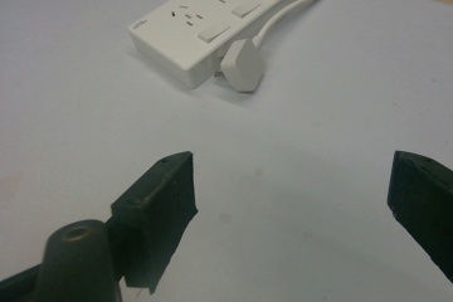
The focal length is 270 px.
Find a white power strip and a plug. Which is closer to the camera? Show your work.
White power strip: at (184, 34), depth ≈ 24.9 cm
Plug: at (242, 64), depth ≈ 22.4 cm
Compare the depths: 22.4 < 24.9
Closer to the camera: plug
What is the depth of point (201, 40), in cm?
24.5
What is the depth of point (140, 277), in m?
0.07
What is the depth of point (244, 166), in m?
0.21
